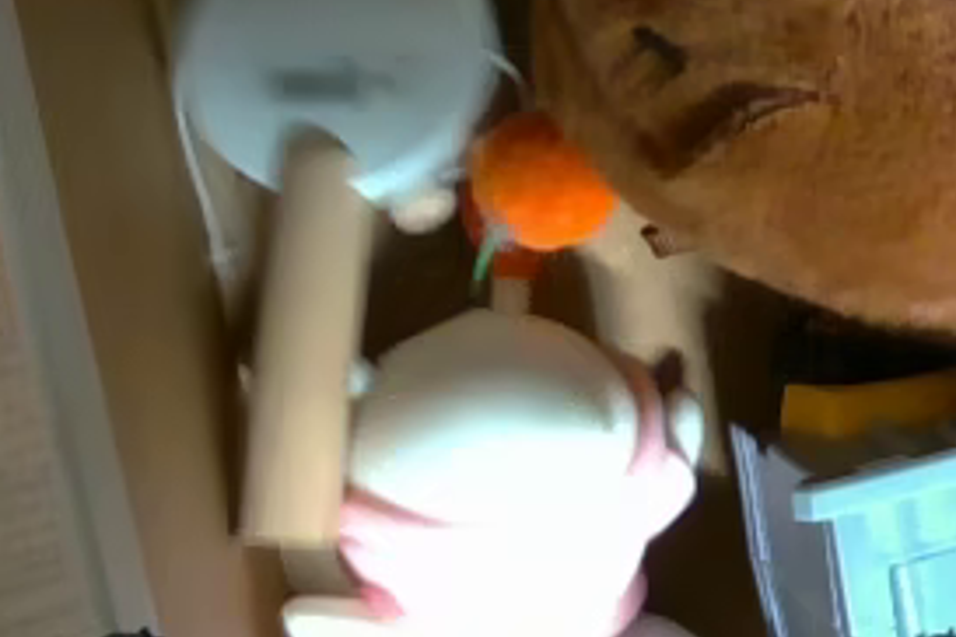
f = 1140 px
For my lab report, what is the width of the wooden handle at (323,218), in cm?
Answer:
About 1.5 cm.
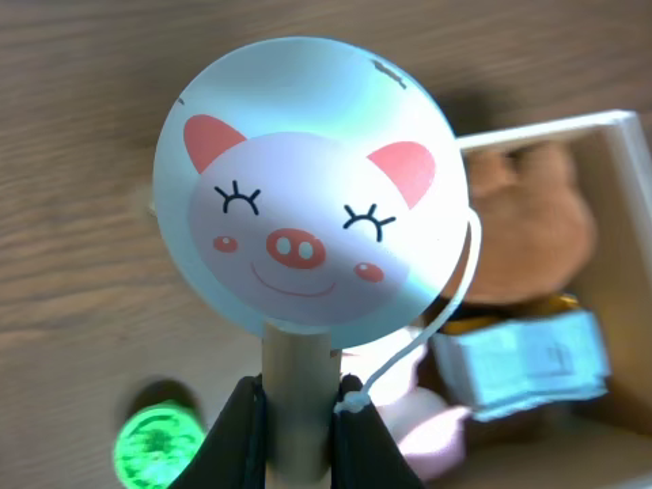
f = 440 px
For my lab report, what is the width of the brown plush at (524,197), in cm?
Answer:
About 6.4 cm.
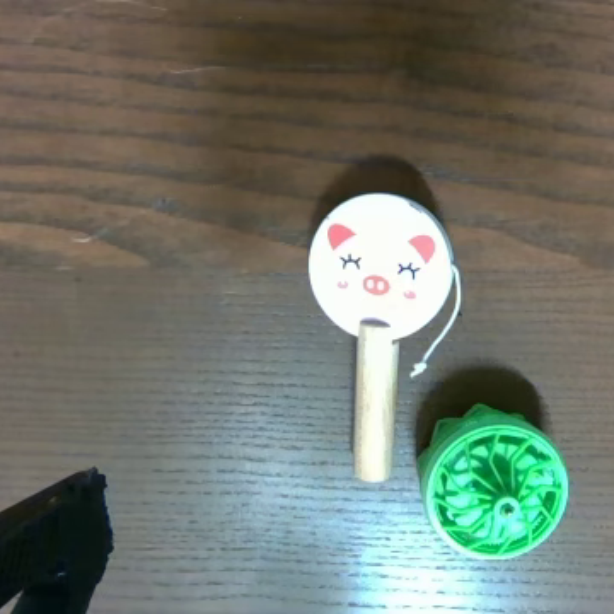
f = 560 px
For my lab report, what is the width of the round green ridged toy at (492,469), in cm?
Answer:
About 5.2 cm.
